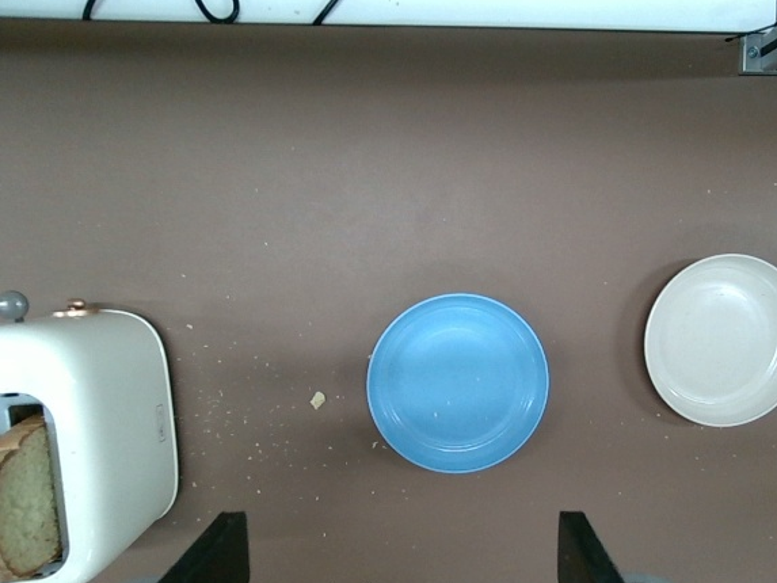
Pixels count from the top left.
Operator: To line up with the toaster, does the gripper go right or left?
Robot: left
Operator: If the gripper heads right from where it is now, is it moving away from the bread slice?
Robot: Yes
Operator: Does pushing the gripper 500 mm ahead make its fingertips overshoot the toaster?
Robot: Yes
